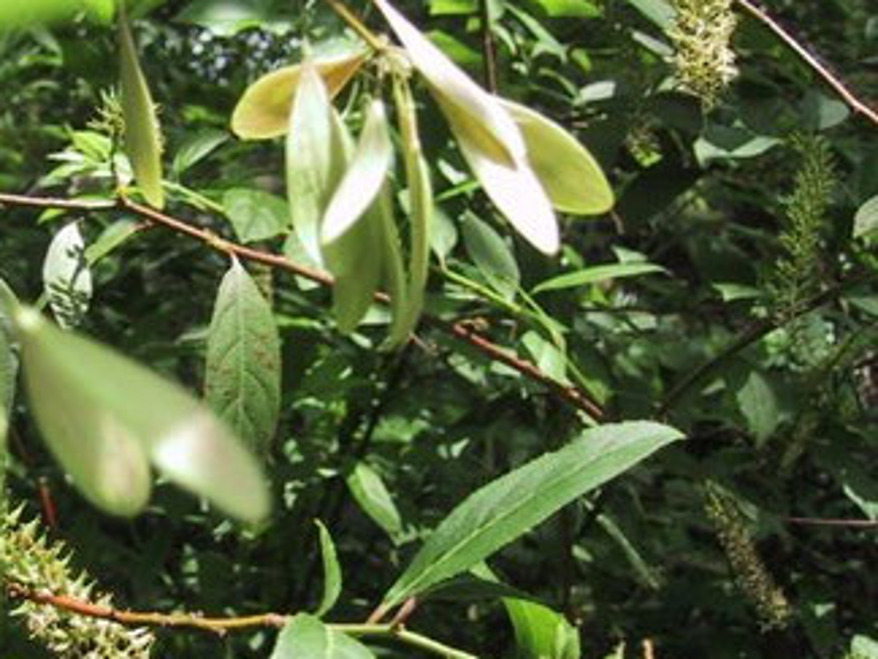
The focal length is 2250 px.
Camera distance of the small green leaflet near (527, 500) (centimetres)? 41.5 cm
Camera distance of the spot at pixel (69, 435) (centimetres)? 24.4 cm
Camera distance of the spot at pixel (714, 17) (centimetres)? 50.6 cm
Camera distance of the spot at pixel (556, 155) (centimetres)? 30.5 cm
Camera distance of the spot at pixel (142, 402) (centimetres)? 22.0 cm
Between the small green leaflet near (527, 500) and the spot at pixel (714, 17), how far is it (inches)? 5.8 in
